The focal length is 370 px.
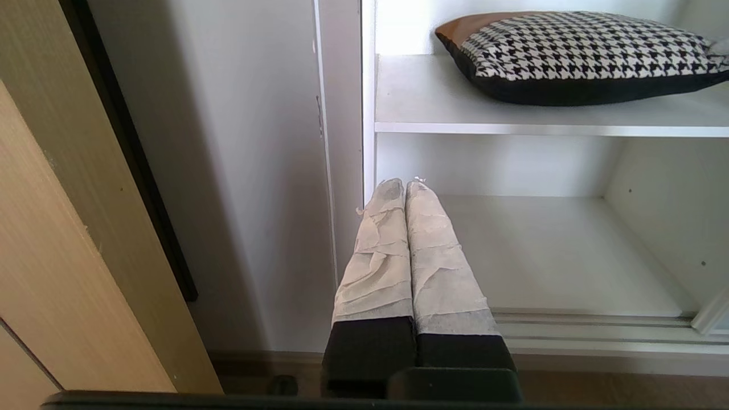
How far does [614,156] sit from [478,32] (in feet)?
2.327

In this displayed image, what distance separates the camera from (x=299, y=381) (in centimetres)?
79.8

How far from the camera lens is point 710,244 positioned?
2.662 ft

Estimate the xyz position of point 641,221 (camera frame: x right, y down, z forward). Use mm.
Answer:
(772, 33, 1042)

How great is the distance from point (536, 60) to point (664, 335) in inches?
25.98

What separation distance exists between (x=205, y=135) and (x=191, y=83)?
0.064 meters

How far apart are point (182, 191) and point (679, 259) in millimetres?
1102

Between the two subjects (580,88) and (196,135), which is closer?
(196,135)

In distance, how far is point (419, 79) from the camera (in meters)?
0.790

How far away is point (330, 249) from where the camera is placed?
22.89 inches

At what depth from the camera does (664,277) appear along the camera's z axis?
3.047ft

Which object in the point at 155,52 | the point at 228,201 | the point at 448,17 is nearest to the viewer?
the point at 155,52

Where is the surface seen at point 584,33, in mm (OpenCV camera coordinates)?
(372, -302, 633)

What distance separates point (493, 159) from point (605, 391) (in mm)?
662

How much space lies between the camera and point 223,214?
1.779ft

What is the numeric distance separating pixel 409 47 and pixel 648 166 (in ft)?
2.371

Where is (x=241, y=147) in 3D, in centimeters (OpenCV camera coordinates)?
(-15.8, -7.9, 46.9)

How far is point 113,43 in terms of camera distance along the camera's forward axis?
1.270 feet

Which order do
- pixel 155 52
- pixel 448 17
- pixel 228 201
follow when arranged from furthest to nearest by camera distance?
pixel 448 17 > pixel 228 201 > pixel 155 52

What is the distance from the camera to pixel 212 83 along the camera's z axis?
42.1 cm

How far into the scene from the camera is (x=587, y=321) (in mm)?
827

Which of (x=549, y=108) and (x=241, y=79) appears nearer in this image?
(x=241, y=79)
